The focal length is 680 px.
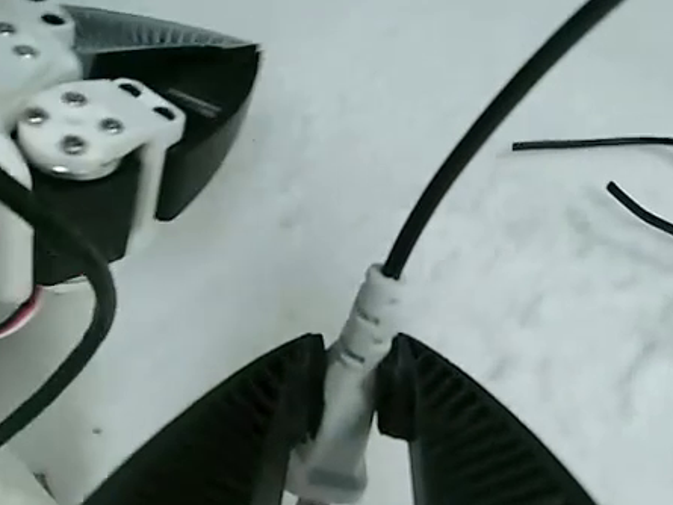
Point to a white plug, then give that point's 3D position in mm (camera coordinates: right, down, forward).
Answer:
(339,419), at (1, 33, 134)

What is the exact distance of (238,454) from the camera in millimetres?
99

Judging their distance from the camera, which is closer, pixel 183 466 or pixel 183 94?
pixel 183 466

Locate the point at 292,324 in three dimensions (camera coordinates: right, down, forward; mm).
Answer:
(-18, 30, 284)

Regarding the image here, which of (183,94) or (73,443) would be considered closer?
(183,94)

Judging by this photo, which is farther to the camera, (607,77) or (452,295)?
(607,77)

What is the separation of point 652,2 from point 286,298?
0.253 m

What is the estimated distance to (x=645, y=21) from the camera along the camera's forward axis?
35.0cm

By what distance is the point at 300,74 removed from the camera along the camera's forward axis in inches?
14.02

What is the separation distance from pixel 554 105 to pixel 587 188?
0.051 meters

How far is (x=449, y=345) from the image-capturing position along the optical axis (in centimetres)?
27.2

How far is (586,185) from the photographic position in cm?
30.3

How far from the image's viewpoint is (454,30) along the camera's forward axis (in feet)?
1.182

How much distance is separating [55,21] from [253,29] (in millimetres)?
210

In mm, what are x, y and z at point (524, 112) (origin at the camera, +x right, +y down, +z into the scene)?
(91, -68, 328)

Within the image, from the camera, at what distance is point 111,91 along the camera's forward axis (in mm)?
163

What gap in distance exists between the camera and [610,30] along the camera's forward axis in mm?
349

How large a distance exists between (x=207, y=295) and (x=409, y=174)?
0.106 m
